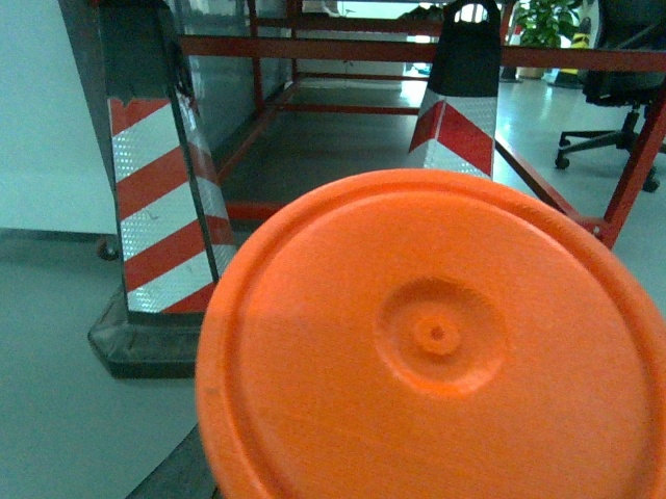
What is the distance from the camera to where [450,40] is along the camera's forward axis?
0.693m

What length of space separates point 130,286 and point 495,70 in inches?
29.99

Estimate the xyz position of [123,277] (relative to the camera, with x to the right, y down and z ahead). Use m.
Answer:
(-0.408, 0.031, 0.785)

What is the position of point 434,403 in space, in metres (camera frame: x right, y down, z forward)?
(0.016, 0.024, 0.071)

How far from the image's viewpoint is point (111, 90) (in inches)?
25.87

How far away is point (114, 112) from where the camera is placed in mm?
668

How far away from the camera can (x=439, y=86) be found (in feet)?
2.370

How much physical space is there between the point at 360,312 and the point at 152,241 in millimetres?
772

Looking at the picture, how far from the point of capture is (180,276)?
79.9 centimetres

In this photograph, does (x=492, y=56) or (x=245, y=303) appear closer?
(x=245, y=303)

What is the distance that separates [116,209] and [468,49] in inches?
25.95

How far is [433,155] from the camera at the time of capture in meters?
0.747

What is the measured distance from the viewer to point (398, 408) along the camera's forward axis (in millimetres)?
71

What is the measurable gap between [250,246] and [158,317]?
83.6cm

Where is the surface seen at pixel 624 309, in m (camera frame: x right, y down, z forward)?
(0.049, 0.008, 0.072)

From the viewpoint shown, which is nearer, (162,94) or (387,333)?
(387,333)

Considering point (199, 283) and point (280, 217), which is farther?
point (199, 283)

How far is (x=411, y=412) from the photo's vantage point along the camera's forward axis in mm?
71

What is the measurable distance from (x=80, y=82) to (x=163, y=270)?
1.561ft

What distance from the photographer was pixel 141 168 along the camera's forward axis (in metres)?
0.712

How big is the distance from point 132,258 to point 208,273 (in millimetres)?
138
